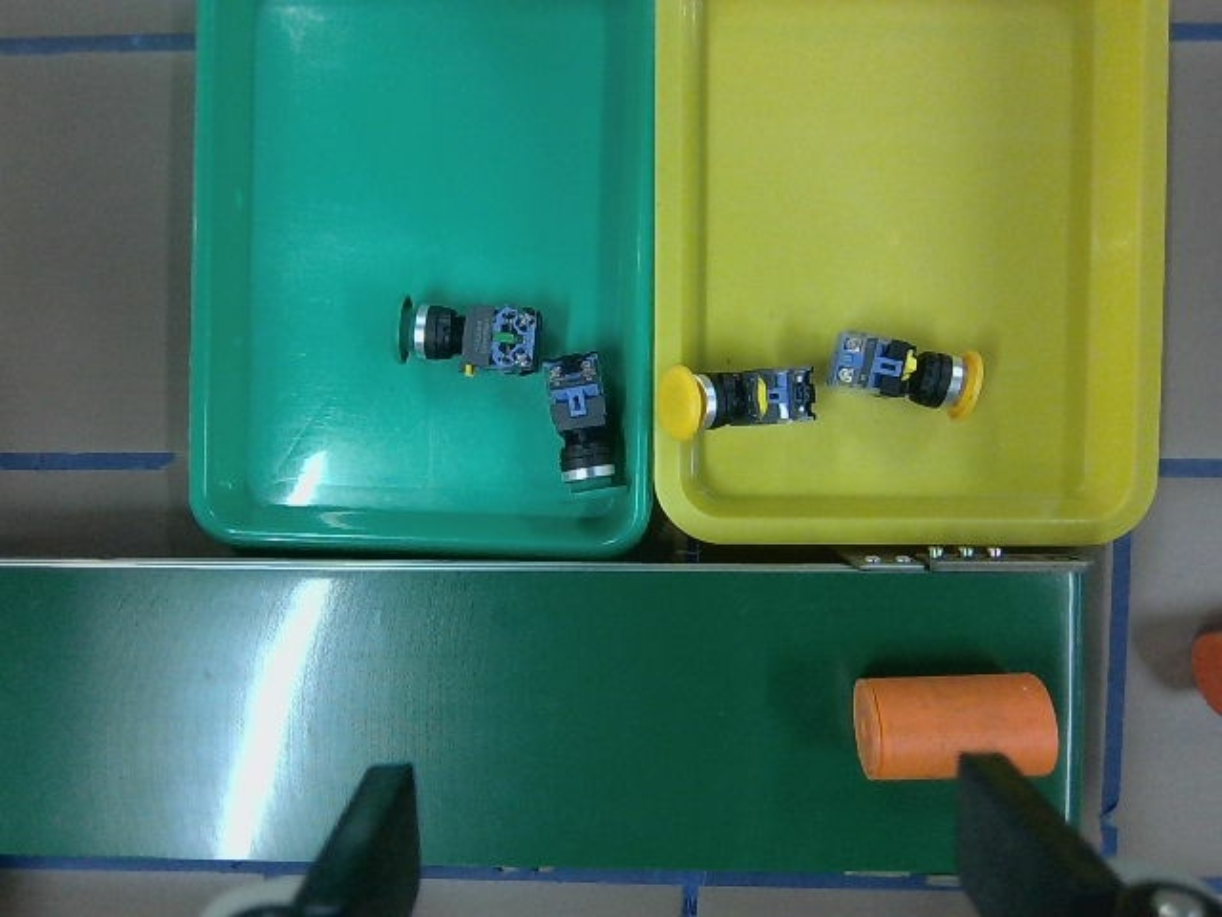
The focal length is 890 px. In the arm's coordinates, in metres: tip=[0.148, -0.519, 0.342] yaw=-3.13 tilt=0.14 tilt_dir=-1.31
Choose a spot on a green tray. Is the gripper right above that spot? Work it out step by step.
Green tray: at (440, 151)
Where the gripper would land: (661, 588)
Gap right in the picture ≈ -0.118 m
Gap up in the picture ≈ 0.238 m
Picture right, in the arm's axes = (cos(yaw), sin(yaw)) = (cos(-3.13), sin(-3.13)) = (-1.000, -0.012)
Picture up, in the arm's axes = (-sin(yaw), cos(yaw)) = (0.012, -1.000)
Move = gap right × picture right + gap up × picture up = -0.118 × (-1.000, -0.012) + 0.238 × (0.012, -1.000) = (0.121, -0.237) m
Target = tip + move = (0.148, -0.519) + (0.121, -0.237) = (0.269, -0.756) m
Length of the move = √(0.121² + (-0.237)²) = 0.266 m
Lined up (within 0.02 m)? 0.266 ≥ 0.02, so no
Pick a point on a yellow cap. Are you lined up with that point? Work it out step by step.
Yellow cap: at (680, 392)
Where the gripper would land: (661, 588)
Gap right in the picture ≈ 0.011 m
Gap up in the picture ≈ 0.097 m
Picture right, in the arm's axes = (cos(yaw), sin(yaw)) = (cos(-3.13), sin(-3.13)) = (-1.000, -0.012)
Picture up, in the arm's axes = (-sin(yaw), cos(yaw)) = (0.012, -1.000)
Move = gap right × picture right + gap up × picture up = 0.011 × (-1.000, -0.012) + 0.097 × (0.012, -1.000) = (-0.010, -0.097) m
Target = tip + move = (0.148, -0.519) + (-0.010, -0.097) = (0.138, -0.616) m
Length of the move = √((-0.010)² + (-0.097)²) = 0.098 m
Lined up (within 0.02 m)? 0.098 ≥ 0.02, so no
